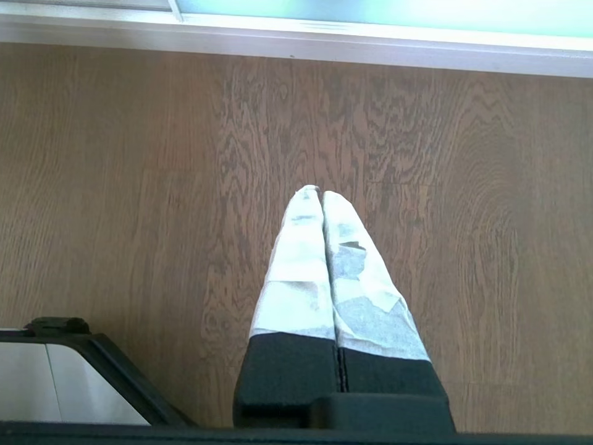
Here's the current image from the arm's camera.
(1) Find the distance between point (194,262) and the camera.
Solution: Approx. 679 mm.
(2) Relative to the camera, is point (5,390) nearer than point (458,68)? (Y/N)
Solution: Y.
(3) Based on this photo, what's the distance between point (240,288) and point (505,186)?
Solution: Approx. 506 mm.
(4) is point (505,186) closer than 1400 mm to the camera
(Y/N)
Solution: Y.
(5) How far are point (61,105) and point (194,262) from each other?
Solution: Approx. 384 mm.
